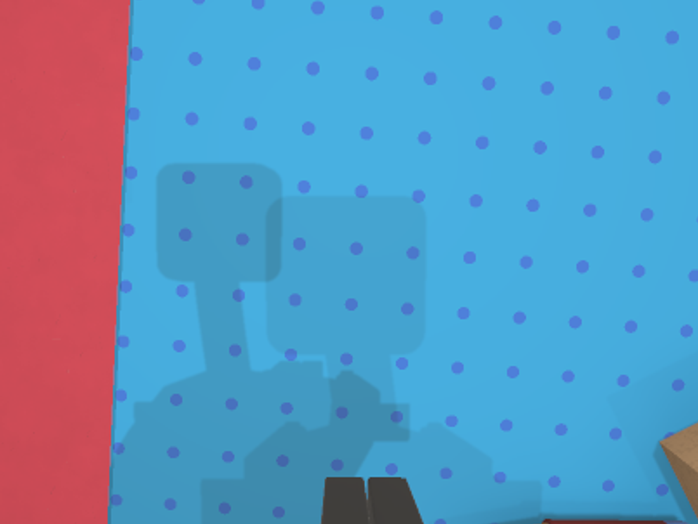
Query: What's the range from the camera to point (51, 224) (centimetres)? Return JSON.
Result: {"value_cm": 113.4}
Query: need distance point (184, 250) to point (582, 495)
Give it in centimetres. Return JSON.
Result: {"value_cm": 17.9}
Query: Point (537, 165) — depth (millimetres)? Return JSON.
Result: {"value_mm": 244}
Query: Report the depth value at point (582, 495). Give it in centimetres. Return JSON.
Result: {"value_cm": 26.2}
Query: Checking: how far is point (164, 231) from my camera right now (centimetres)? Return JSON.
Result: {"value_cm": 24.1}
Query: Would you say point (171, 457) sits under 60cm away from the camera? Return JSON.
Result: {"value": true}
